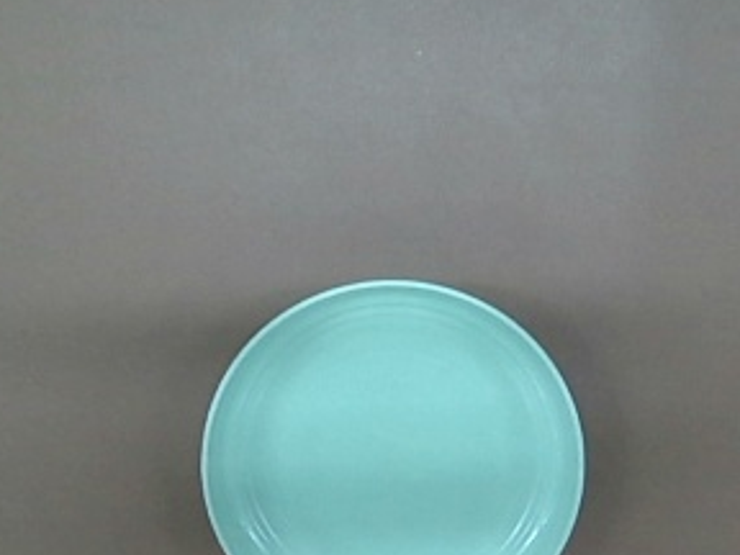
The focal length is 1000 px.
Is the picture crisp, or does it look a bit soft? A bit soft and grainy.
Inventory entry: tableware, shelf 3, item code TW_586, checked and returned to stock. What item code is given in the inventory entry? TW_586
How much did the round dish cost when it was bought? The photo can't tell me that.
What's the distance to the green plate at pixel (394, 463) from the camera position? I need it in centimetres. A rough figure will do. 53
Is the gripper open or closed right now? Can't tell, no gripper is visible.
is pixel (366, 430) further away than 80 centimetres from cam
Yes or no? No
